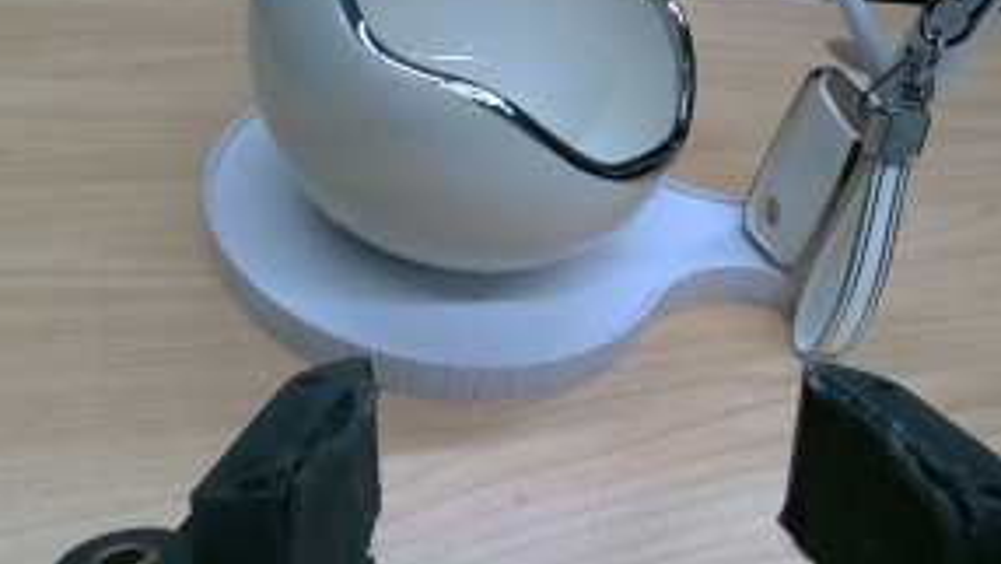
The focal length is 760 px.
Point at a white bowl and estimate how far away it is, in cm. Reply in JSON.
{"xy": [491, 113], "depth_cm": 18.1}
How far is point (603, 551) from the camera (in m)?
0.210
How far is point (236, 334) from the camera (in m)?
0.233
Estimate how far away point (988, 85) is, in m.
0.501
